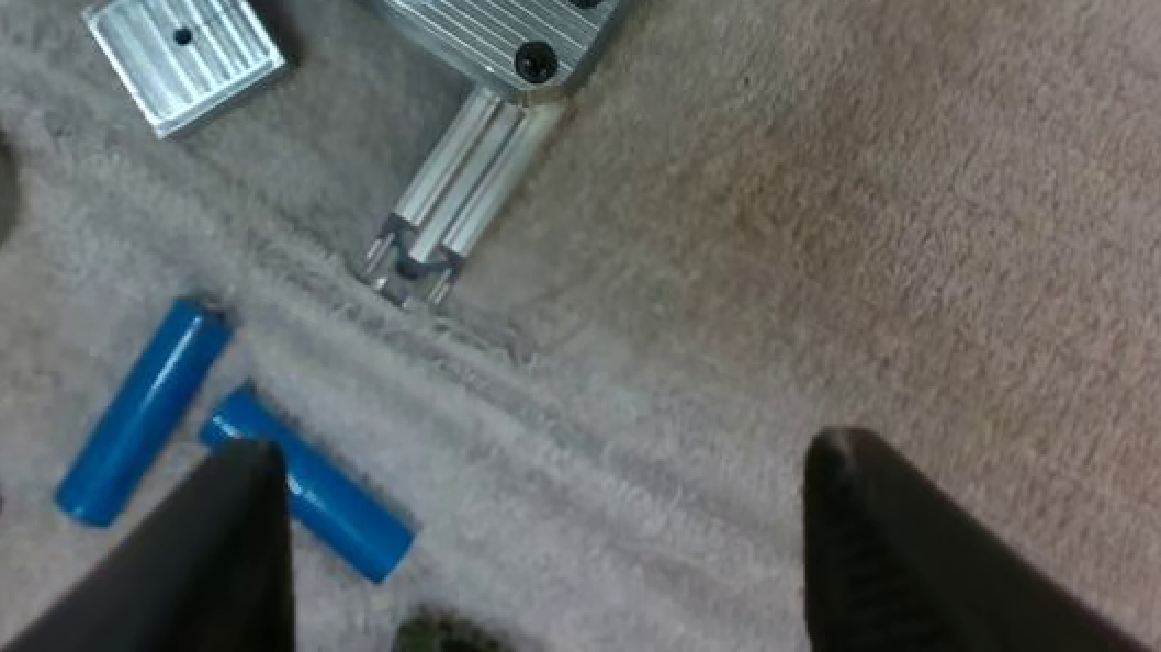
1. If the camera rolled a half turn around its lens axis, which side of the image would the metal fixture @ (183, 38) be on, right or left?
right
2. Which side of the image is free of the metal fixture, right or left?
right
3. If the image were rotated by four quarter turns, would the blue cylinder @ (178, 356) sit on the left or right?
left
